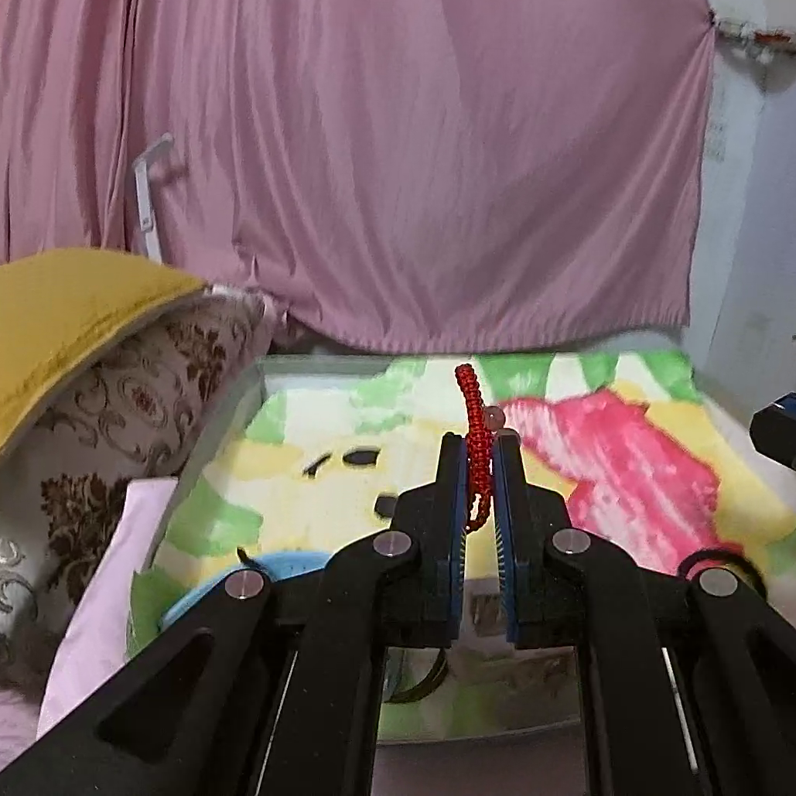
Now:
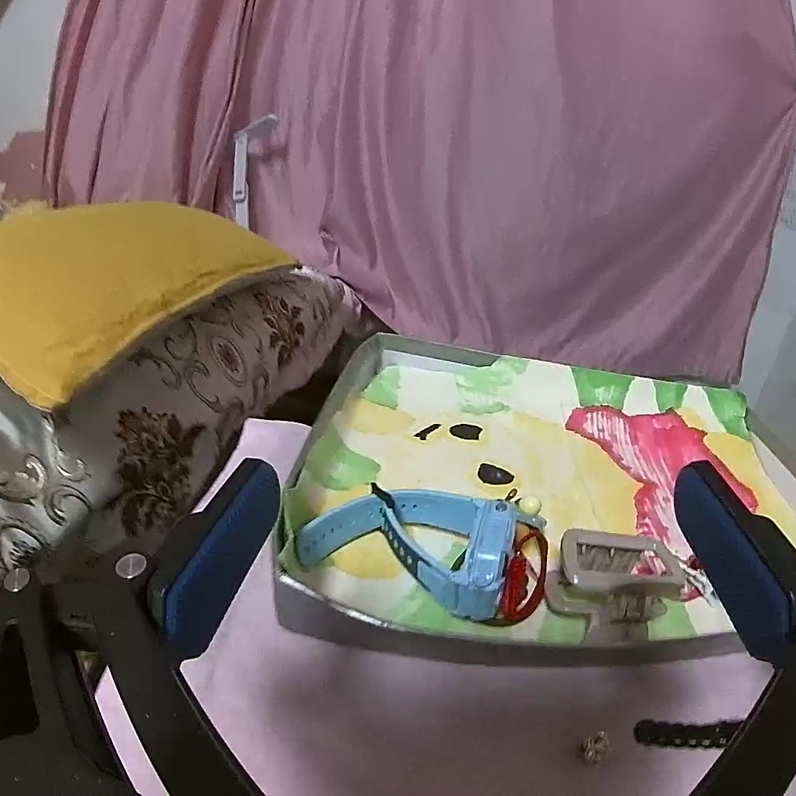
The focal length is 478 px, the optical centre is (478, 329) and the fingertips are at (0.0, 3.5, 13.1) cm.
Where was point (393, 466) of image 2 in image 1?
[279, 513]
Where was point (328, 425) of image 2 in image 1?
[196, 482]
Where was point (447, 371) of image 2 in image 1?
[338, 388]
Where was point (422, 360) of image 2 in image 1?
[310, 381]
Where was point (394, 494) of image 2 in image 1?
[264, 559]
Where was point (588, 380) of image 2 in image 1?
[499, 370]
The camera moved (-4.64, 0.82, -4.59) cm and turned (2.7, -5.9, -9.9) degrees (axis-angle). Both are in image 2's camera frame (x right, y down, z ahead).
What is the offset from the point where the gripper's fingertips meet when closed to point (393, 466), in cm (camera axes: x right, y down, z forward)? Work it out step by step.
Same point in image 1: (279, 513)
Lens distortion: too large to triangulate
Depth by eye: about 26.9 cm
Right of the camera: about -5.0 cm
Down from the camera: about 8.0 cm
From the fingertips = (right, down, depth) - fingertips = (-5.0, 8.0, 26.9) - (0.0, 3.5, 13.1) = (-5.0, 4.5, 13.8) cm
If I closed now, would that point be between the fingertips? no
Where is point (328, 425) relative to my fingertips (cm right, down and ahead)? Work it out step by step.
Same point in image 1: (196, 482)
Lens distortion: too large to triangulate
Depth by eye: about 25.1 cm
Right of the camera: about -8.3 cm
Down from the camera: about 5.3 cm
From the fingertips = (right, down, depth) - fingertips = (-8.3, 5.3, 25.1) - (0.0, 3.5, 13.1) = (-8.3, 1.8, 12.0) cm
If I closed now, would that point be between the fingertips? no
